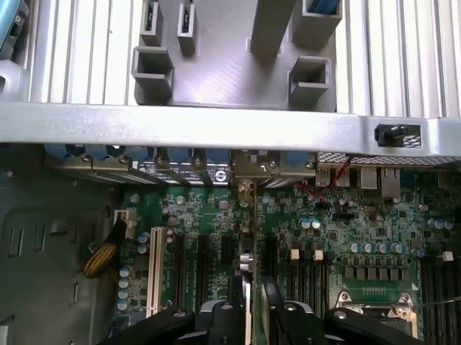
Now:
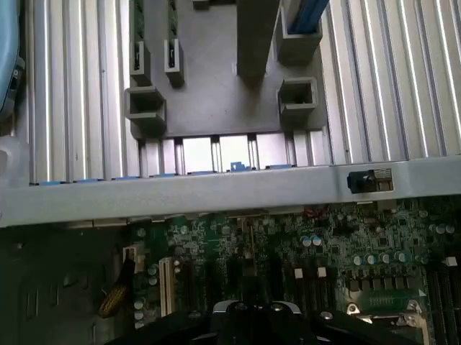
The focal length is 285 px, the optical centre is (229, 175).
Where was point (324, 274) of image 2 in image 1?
[321, 258]
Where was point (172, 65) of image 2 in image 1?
[185, 30]
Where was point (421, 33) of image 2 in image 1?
[435, 32]
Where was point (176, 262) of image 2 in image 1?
[169, 232]
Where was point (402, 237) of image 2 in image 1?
[400, 229]
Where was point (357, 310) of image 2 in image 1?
[349, 299]
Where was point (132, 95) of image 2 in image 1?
[140, 54]
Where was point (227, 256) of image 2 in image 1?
[223, 231]
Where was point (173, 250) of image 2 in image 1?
[166, 220]
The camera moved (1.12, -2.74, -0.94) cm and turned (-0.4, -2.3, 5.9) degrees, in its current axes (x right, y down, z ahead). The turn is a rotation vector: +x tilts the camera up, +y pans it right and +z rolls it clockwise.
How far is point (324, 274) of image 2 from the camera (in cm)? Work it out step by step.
Match in image 1: (321, 258)
Lens distortion: small
Without the rotation = (321, 258) rotated by (0.4, 2.3, -5.9) degrees = (342, 246)
Parallax in y = 246 - 274 = -28 px
Pixels from centre = 246 - 175 = 71 px
Depth = (focal length * move down - pixels from centre * move ahead) / parallax = (285 * (-2.74) - 71 * (-0.94)) / (-28) = (-780.9 - (-66.74)) / (-28) = -714.16 / (-28) = 25.5 cm
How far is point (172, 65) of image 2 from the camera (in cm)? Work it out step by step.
Match in image 1: (185, 30)
Lens distortion: small
Without the rotation = (185, 30) rotated by (0.4, 2.3, -5.9) degrees = (182, 33)
Parallax in y = 33 - 65 = -32 px
Pixels from centre = 33 - 175 = -142 px
Depth = (focal length * move down - pixels from centre * move ahead) / parallax = (285 * (-2.74) - (-142) * (-0.94)) / (-32) = (-780.9 - 133.48) / (-32) = -914.38 / (-32) = 28.6 cm
